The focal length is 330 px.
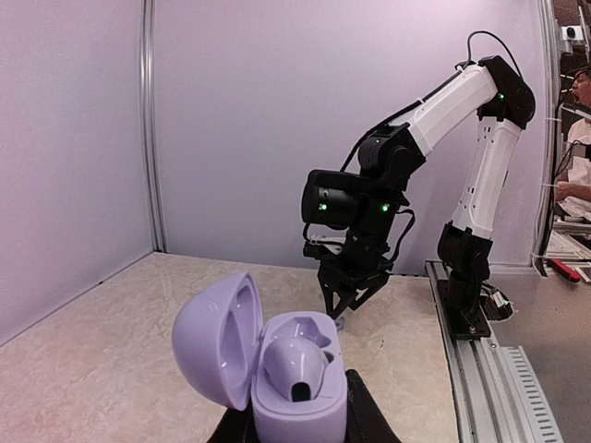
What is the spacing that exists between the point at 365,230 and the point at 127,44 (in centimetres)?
77.1

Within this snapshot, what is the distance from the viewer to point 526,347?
390 mm

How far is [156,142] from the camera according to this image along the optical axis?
839 millimetres

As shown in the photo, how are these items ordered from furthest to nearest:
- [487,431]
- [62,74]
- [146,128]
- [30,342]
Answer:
[146,128]
[62,74]
[30,342]
[487,431]

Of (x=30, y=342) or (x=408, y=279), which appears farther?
(x=408, y=279)

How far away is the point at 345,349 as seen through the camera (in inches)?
17.69

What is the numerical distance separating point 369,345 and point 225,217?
1.732ft

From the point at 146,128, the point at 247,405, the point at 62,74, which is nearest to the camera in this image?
the point at 247,405

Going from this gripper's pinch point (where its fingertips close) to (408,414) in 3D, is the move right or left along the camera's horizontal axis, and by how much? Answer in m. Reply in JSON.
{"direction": "right", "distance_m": 0.129}

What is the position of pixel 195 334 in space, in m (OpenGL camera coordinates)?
(-0.021, -0.023, -0.062)

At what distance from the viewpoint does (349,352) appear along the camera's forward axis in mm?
444

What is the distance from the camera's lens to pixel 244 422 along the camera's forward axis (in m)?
0.062

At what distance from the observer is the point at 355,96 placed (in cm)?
68.2

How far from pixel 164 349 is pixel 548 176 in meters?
0.851

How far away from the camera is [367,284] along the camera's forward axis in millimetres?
446

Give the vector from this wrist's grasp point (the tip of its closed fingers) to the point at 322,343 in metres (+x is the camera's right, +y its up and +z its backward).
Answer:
(0.006, 0.018, 0.011)

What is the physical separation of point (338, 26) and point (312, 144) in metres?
0.287

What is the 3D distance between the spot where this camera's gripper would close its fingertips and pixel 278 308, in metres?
0.487

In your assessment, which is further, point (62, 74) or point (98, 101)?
point (98, 101)

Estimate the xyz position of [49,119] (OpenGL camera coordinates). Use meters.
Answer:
(-0.508, 0.212, -0.514)

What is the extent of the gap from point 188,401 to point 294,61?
2.291ft

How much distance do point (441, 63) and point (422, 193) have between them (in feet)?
0.989

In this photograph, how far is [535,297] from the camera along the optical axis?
20.55 inches

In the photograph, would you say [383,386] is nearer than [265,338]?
No

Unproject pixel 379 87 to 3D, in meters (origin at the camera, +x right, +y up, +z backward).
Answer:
(0.184, 0.298, -0.663)

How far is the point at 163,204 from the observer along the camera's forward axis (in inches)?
34.94

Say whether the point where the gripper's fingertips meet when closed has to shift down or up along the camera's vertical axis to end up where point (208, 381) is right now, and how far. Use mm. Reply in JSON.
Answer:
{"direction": "up", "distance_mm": 18}
